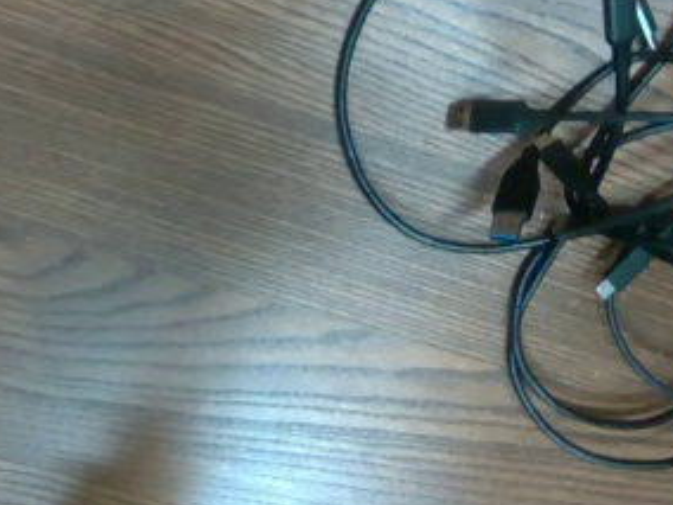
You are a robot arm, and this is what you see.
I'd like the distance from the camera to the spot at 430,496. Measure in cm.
40.9
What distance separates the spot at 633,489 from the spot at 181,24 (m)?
0.330
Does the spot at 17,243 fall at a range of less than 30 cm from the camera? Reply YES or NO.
NO
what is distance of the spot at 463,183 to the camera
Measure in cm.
36.0
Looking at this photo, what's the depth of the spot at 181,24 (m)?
0.335
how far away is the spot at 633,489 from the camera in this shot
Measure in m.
0.413
